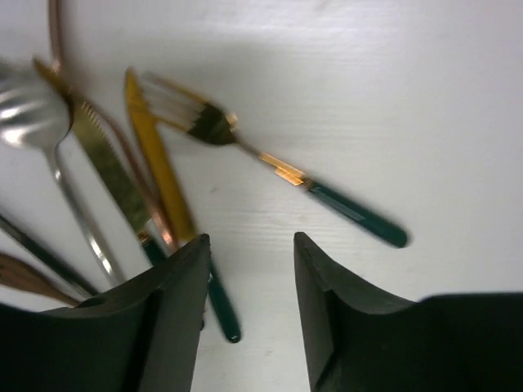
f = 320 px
Q1. Estimate depth: the gold utensil at x=175, y=105.
[A] 6.9 in
[B] 12.1 in
[C] 21.2 in
[D] 37.2 in
A1. [A]

Q2. What's the spacing between the jaw tips and the silver spoon?
[A] 4.8 in
[B] 8.0 in
A2. [A]

Q3. so is the gold utensil at x=175, y=105 left of the tool tip or what
[A] Yes
[B] No
A3. [A]

